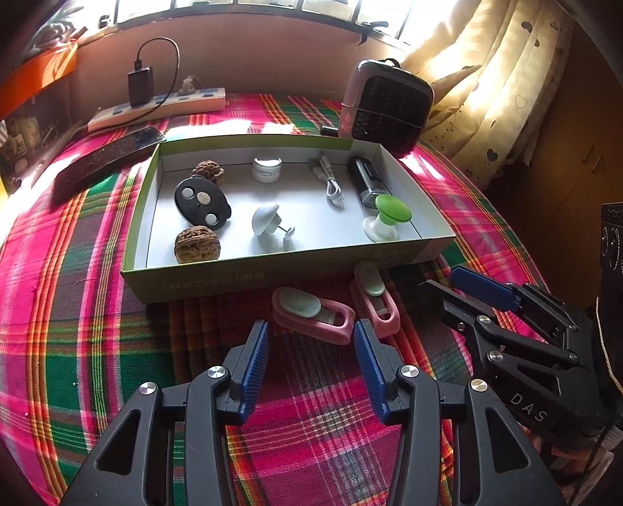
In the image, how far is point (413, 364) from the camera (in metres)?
0.140

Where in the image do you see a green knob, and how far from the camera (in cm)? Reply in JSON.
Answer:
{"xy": [391, 210], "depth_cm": 17.7}

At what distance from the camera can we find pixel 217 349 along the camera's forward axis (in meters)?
0.121

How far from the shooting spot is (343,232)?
0.637ft

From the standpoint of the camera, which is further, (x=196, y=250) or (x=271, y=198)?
(x=271, y=198)

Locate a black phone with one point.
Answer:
(105, 162)

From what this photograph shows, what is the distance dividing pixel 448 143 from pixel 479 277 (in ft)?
2.277

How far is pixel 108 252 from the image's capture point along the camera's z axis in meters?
0.134

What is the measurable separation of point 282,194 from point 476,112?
2.397 ft

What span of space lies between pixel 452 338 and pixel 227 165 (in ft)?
0.833

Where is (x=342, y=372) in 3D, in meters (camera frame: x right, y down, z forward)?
(0.018, 0.063, 0.129)

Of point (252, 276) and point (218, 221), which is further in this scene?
point (218, 221)

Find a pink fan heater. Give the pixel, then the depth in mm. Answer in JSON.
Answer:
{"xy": [384, 105], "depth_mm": 239}

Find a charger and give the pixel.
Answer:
[140,87]

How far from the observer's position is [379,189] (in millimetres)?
210

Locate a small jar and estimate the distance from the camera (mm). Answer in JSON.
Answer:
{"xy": [267, 167], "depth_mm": 198}

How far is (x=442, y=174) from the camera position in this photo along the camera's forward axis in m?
0.343

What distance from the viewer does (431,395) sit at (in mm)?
62

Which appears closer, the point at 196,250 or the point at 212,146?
the point at 196,250

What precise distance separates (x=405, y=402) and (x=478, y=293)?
0.392ft

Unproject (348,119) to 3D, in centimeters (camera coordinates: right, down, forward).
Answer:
(4.7, -18.4, 26.3)

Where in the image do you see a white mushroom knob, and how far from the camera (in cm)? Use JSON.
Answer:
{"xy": [267, 220], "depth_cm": 15.5}

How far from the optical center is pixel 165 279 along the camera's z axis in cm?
10.8
